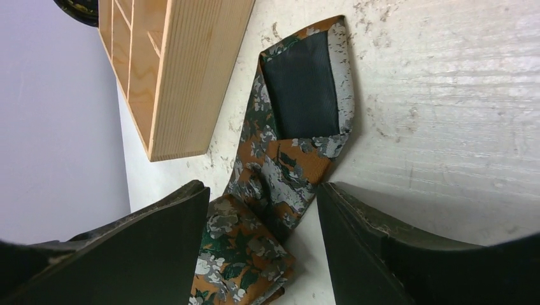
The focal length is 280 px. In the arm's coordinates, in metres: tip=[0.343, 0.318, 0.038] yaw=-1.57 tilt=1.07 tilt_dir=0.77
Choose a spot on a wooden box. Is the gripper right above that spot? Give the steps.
Wooden box: at (171, 38)
Where the gripper would land: (288, 179)
Offset right in the picture ≈ -0.071 m
Offset up in the picture ≈ 0.084 m
Picture right, in the arm's axes = (cos(yaw), sin(yaw)) = (cos(-1.57), sin(-1.57)) = (0.001, -1.000)
Picture up, in the arm's axes = (-sin(yaw), cos(yaw)) = (1.000, 0.001)
Move = offset right · picture right + offset up · picture up = -0.071 · (0.001, -1.000) + 0.084 · (1.000, 0.001) = (0.084, 0.071) m
Goal = tip + move = (0.343, 0.318) + (0.084, 0.071) = (0.427, 0.389) m
Distance to move = √(0.084² + 0.071²) = 0.110 m
Lined up (within 0.02 m)? 0.110 ≥ 0.02, so no
